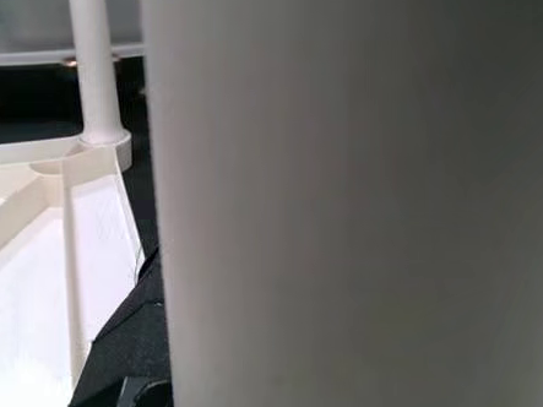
[request] Looking at this photo, what's the depth of the surface at (342, 373)? Report lengths in metres.
[reply] 0.056m.
[request] Let me know the depth of the surface at (335, 298). Report lengths in metres.
[reply] 0.051m.
[request] Guess how far the surface at (522, 76) is from the lens. Report lengths in metres.
[reply] 0.041m.
[request] What distance is there between the surface at (499, 27) and the surface at (536, 305)? Report lengths in metres.
[reply] 0.028m.
[request] What is the true 3D distance from the surface at (218, 280) to the surface at (335, 298)? Report lengths in metres.
[reply] 0.013m.
[request] please estimate depth for the surface at (499, 27)
Report lengths in metres.
[reply] 0.040m.
